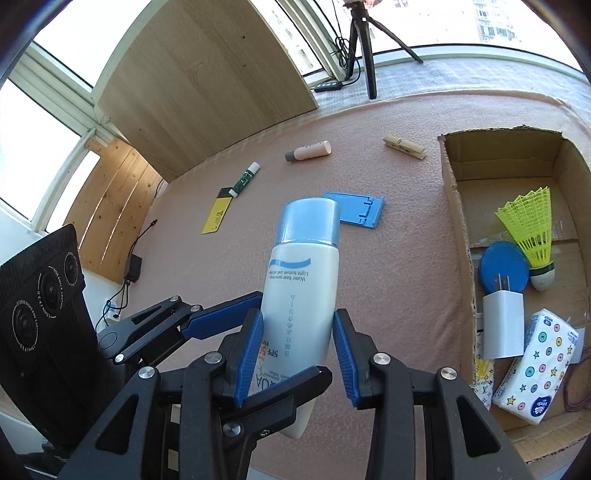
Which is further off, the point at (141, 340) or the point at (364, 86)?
The point at (364, 86)

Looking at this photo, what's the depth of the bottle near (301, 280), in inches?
About 4.5 in

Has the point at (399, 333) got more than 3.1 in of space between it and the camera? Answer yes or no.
Yes

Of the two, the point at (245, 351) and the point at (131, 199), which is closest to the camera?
The point at (245, 351)

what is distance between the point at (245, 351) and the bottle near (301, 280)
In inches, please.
About 1.8 in

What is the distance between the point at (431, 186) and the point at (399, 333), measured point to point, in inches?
About 6.2 in

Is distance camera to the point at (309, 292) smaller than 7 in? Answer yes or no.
Yes

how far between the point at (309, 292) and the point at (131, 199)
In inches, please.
About 30.9 in

